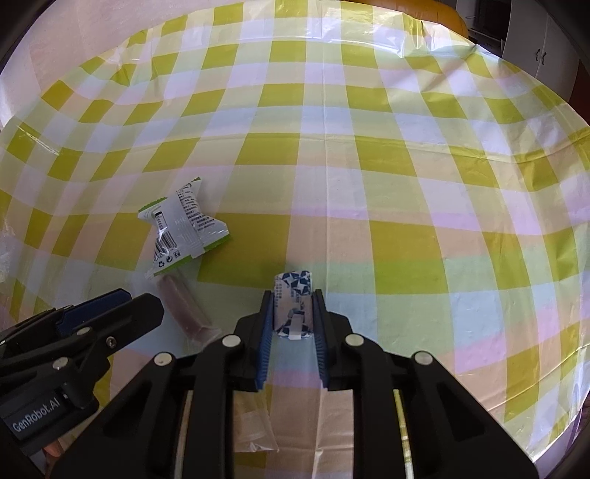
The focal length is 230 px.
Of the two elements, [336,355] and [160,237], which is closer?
[336,355]

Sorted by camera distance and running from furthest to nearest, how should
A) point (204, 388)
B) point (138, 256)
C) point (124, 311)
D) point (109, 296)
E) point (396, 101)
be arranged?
point (396, 101), point (138, 256), point (109, 296), point (124, 311), point (204, 388)

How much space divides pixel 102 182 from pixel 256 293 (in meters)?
0.251

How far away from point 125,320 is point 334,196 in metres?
0.160

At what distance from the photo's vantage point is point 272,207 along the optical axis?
166 mm

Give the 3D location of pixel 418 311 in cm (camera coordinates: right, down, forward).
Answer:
(7.8, 4.3, 12.2)

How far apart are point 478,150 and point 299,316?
10.83 inches

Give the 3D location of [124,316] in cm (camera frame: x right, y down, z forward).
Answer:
(-7.9, 3.4, 8.0)

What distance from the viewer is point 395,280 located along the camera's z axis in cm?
13.4

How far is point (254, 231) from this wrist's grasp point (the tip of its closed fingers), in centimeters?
5.9

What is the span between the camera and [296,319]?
0.111 metres

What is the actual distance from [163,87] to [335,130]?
302mm

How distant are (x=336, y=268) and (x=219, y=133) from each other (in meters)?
0.197

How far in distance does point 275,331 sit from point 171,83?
1.305ft

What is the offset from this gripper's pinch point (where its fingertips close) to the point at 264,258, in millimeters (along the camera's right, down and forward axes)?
(-20, -27, 16)

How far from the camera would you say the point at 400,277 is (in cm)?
13.5

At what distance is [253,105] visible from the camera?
0.246 metres

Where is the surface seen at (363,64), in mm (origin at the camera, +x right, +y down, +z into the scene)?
(108, -277, 260)

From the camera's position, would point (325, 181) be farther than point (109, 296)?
Yes

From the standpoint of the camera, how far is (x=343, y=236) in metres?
0.152

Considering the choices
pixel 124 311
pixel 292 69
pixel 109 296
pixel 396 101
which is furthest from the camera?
pixel 292 69

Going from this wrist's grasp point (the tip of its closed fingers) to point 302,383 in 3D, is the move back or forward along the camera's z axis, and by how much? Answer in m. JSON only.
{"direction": "back", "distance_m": 0.024}

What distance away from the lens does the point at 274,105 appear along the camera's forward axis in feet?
0.798

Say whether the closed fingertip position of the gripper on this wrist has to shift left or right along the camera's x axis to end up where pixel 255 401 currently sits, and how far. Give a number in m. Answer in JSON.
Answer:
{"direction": "left", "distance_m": 0.021}

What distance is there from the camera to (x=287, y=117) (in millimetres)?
231

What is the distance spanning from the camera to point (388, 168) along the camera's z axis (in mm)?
188

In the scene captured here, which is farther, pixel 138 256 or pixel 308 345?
pixel 138 256
